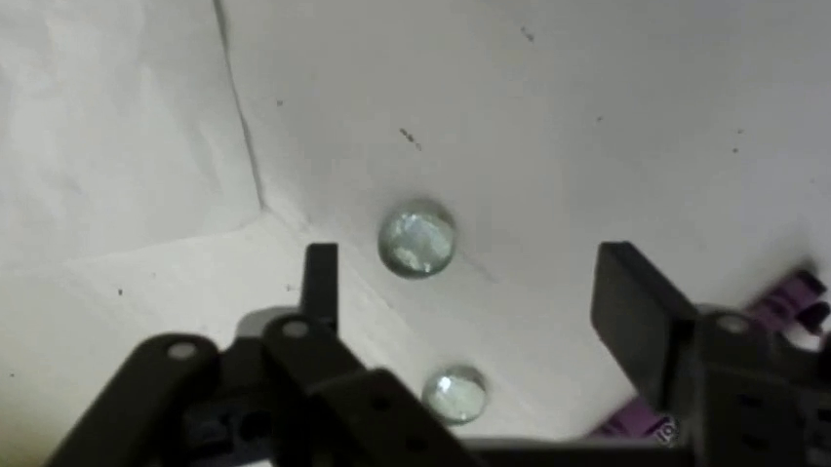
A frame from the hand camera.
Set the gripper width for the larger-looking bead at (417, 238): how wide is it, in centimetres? The larger-looking bead at (417, 238): about 2.2 cm.
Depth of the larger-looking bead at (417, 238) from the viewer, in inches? It's about 7.6 in away.
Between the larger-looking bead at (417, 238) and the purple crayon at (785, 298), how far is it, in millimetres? About 107 mm, straight-line.
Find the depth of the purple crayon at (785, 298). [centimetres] Its depth is about 20.3 cm.
